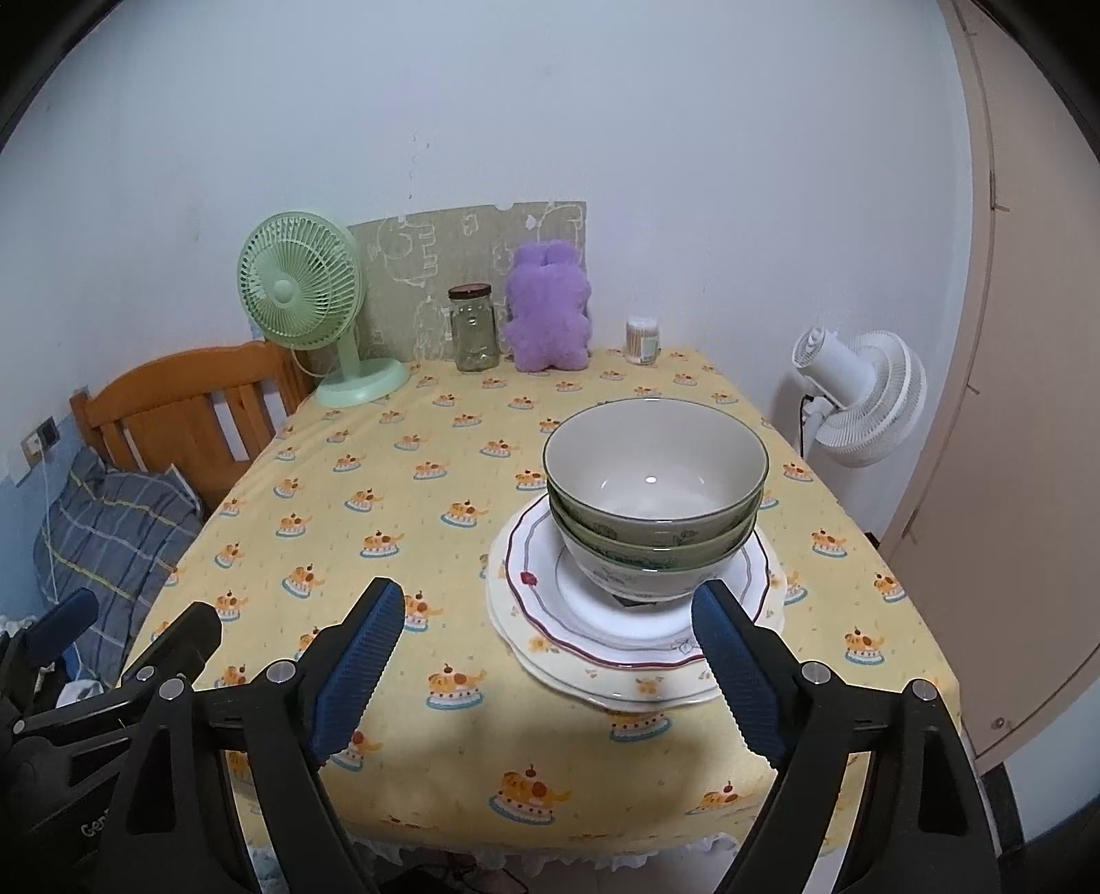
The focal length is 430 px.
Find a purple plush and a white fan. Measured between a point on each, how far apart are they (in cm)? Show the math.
Purple plush: at (548, 290), depth ≈ 62.0 cm
White fan: at (872, 383), depth ≈ 59.7 cm
Offset across the image ≈ 60.8 cm
Depth offset = 62.0 - 59.7 = 2.3 cm
Total distance = √(offset across the image² + depth offset²) = √(60.8² + 2.3²) = 60.8 cm
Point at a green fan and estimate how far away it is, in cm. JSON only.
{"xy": [300, 271], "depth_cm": 44.4}
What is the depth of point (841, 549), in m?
0.32
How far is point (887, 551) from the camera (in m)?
1.06
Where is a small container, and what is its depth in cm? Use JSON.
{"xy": [471, 302], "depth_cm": 62.6}
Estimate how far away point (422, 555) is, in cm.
34.6
